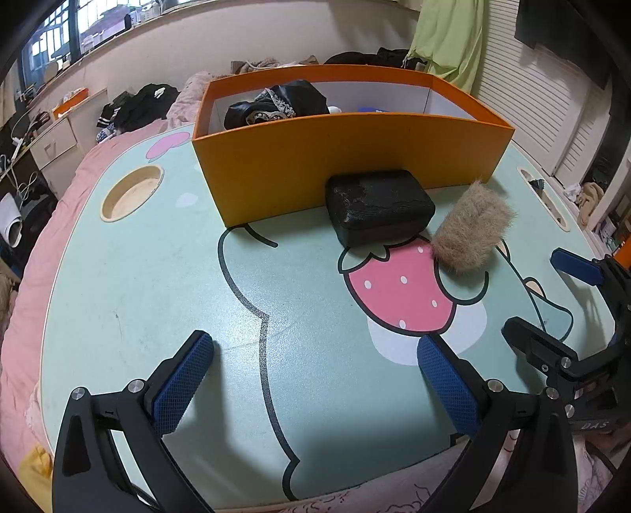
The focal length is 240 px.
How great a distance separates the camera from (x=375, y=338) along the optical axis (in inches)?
4.31

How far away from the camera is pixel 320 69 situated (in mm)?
168

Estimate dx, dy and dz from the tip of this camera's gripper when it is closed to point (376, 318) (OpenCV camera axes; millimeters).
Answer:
(29, -11, -15)

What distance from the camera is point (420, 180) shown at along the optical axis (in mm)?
156

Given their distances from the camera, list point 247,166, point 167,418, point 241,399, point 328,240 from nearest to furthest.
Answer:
1. point 167,418
2. point 241,399
3. point 247,166
4. point 328,240

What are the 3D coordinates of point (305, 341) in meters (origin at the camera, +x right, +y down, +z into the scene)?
(-0.006, 0.033, 0.109)

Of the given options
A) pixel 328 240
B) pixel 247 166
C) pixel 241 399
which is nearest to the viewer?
pixel 241 399

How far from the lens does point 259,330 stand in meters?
0.111

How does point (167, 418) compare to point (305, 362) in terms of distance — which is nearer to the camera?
point (167, 418)

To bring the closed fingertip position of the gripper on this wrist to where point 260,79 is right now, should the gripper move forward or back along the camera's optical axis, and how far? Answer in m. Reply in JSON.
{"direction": "forward", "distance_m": 0.035}

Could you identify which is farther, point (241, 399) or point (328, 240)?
point (328, 240)

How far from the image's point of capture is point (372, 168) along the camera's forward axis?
0.136 meters

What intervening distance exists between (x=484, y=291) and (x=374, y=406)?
9.4cm

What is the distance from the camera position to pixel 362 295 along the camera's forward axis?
0.122 meters

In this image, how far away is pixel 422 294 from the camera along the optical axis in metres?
0.122

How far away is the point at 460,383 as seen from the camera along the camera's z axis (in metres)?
0.067

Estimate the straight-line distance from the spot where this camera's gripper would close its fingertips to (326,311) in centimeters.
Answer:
2.0

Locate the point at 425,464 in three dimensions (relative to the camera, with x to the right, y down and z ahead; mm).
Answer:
(48, 88, 75)

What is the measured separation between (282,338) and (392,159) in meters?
0.119

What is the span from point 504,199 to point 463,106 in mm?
96

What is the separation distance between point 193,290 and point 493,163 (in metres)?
0.243

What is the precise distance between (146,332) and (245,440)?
0.077m

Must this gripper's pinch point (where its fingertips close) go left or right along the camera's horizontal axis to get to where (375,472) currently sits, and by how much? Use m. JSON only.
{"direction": "right", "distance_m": 0.025}

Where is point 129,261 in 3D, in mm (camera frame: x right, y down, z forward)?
(-128, -5, 128)

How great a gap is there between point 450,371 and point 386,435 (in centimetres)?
4.0

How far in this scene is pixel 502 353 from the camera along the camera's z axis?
0.334 feet

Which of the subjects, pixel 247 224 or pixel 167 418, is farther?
pixel 247 224
